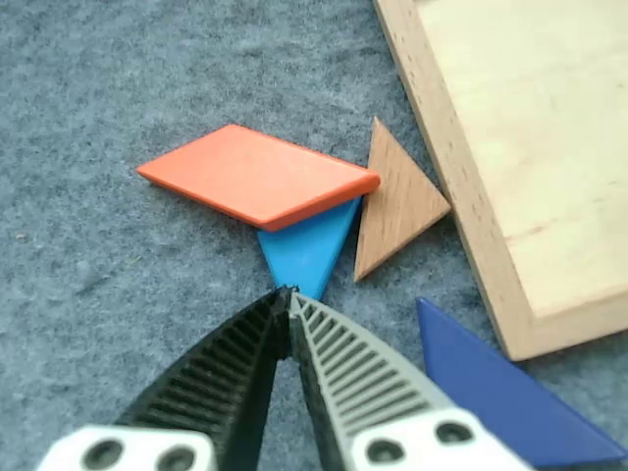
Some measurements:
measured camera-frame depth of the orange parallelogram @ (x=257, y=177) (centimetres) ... 12
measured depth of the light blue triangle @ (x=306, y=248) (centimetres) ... 12
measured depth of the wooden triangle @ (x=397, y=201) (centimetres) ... 12
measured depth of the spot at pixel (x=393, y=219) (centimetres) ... 12
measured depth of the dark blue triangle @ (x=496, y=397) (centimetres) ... 11
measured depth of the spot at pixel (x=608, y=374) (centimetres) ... 12
